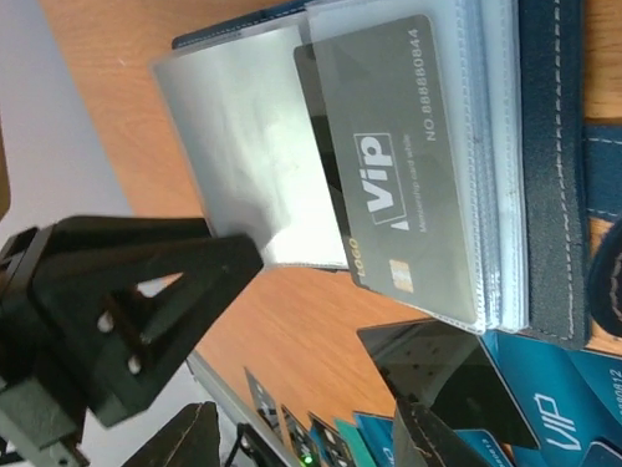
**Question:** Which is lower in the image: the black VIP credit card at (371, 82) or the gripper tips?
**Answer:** the gripper tips

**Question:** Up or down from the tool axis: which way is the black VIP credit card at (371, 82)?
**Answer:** up

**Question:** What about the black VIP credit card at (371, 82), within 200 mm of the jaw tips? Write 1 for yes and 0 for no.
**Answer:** 1

